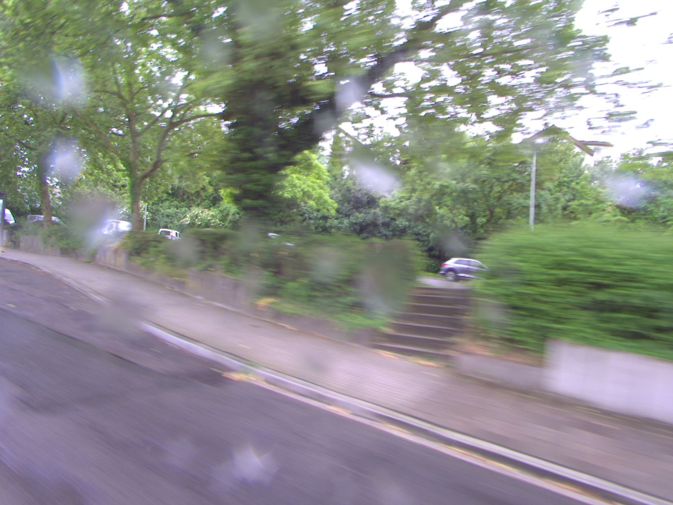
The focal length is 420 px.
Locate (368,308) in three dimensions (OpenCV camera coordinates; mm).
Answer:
(595, 995, 7648)

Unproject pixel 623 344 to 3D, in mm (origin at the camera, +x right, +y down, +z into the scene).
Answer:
(3689, 1143, 5245)

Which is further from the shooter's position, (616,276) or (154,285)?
(154,285)

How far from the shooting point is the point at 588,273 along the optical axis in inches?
216

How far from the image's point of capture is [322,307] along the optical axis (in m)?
7.91

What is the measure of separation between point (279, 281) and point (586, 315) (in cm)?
585

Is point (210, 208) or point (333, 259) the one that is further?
point (210, 208)

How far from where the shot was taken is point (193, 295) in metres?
10.5

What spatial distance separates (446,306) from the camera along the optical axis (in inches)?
301

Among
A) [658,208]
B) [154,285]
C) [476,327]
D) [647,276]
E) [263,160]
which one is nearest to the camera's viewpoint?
[647,276]

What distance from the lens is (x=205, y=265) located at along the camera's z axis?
10.4 metres

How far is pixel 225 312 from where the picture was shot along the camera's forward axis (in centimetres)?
895

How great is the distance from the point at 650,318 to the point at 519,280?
1.65 metres

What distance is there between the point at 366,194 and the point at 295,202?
15327 mm

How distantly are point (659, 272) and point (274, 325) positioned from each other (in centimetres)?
613

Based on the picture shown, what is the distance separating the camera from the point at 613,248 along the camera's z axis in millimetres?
5605

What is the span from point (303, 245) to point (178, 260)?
515 centimetres

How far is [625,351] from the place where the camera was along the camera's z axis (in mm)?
5135

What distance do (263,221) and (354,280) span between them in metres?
3.69

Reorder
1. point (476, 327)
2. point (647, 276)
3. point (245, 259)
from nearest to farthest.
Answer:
point (647, 276) → point (476, 327) → point (245, 259)

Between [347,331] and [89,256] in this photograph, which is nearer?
[347,331]

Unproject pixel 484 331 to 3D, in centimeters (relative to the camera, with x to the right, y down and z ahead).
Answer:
(241, 124, 668)

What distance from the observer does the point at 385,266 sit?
8602 mm
